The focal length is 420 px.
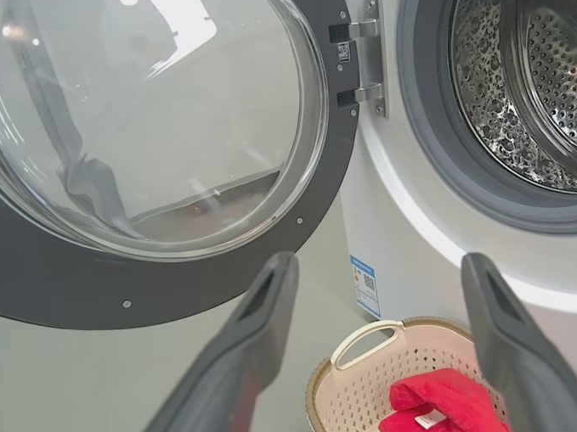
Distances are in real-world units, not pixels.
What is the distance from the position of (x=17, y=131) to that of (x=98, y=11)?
0.403 feet

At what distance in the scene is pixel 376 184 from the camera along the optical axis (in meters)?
0.574

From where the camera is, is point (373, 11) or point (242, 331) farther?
point (373, 11)

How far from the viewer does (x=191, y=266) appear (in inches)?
18.35

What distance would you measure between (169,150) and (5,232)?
15.7 cm

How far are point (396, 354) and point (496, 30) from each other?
1.812ft

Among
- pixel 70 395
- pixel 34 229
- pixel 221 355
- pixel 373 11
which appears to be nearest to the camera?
pixel 221 355

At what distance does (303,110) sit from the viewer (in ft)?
1.641

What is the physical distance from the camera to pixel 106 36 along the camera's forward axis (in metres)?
0.406

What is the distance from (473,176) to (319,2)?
0.257 meters

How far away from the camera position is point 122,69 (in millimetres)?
419

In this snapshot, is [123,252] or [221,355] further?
[123,252]

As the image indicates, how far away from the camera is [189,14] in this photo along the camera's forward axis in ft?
1.405

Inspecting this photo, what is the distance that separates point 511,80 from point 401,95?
0.338m

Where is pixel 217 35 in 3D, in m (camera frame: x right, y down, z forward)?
(-0.068, -0.178, 0.443)

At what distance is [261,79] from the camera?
0.473 metres

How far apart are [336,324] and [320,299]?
9.3 cm

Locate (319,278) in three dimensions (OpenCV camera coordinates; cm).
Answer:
(6.8, 14.2, 93.5)

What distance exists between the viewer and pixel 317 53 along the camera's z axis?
0.483 metres

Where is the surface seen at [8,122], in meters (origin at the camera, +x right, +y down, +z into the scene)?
(-0.229, -0.076, 0.388)

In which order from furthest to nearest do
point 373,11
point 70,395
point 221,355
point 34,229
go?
point 70,395 → point 373,11 → point 34,229 → point 221,355

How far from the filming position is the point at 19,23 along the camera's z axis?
37.5 centimetres

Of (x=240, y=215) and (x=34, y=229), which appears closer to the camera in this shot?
(x=34, y=229)
